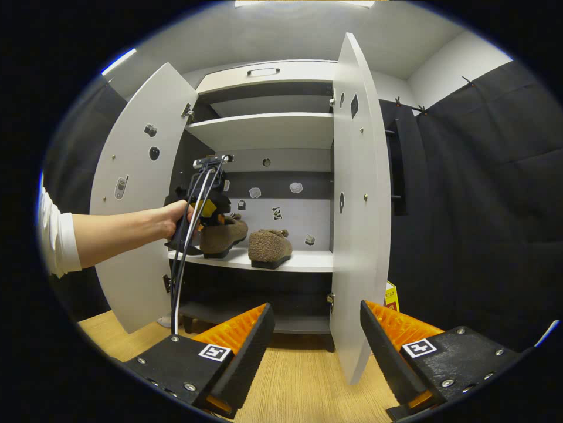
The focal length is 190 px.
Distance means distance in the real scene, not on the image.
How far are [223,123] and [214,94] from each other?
180mm

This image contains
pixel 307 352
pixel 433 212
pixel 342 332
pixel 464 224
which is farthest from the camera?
pixel 433 212

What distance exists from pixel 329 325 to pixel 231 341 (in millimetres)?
412

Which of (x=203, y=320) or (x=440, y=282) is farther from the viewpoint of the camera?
(x=440, y=282)

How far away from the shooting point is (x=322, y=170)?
71.8 centimetres

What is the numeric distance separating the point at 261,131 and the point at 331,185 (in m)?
0.348

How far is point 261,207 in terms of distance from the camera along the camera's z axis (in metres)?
0.743

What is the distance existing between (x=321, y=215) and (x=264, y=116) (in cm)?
45.6

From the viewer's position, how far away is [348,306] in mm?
237

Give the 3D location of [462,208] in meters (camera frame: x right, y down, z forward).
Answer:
(0.796, -0.024, 0.545)

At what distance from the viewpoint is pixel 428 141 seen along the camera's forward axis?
2.489ft

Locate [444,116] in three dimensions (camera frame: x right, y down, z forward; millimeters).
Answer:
(851, -621, 600)

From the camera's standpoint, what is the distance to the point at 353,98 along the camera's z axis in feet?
0.753

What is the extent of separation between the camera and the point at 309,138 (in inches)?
24.08

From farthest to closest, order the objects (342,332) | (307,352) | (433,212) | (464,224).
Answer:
1. (433,212)
2. (464,224)
3. (307,352)
4. (342,332)

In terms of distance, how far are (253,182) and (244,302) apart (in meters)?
0.510

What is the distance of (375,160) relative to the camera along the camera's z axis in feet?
0.529

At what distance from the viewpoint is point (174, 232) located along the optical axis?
293 mm

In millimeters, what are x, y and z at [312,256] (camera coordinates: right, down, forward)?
(95, 159, 563)

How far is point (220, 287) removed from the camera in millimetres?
659

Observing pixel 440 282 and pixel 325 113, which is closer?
pixel 325 113

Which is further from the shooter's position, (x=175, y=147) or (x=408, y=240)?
(x=408, y=240)

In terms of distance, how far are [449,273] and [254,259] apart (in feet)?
2.841
